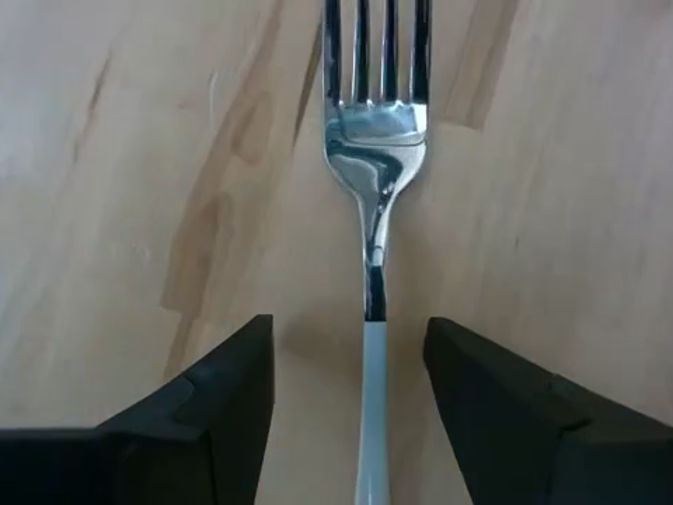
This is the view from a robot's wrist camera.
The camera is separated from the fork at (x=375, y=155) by 10.6 cm.
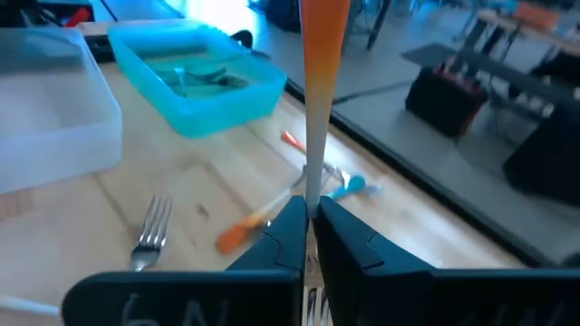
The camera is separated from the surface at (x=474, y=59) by 240.8 cm.
